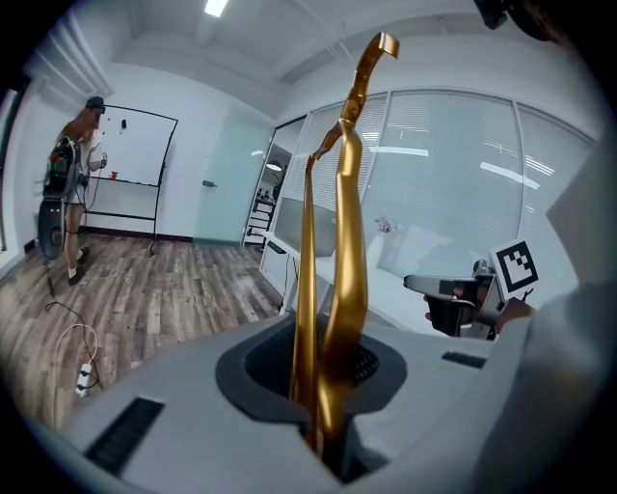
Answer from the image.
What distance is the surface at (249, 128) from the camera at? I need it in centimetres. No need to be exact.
201 centimetres

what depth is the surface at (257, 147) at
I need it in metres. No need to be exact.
2.23 metres

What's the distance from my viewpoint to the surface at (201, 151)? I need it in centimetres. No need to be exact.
171 centimetres

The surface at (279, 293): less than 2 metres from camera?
yes

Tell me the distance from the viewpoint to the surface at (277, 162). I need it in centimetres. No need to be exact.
258 centimetres

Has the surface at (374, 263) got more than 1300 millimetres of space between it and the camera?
no

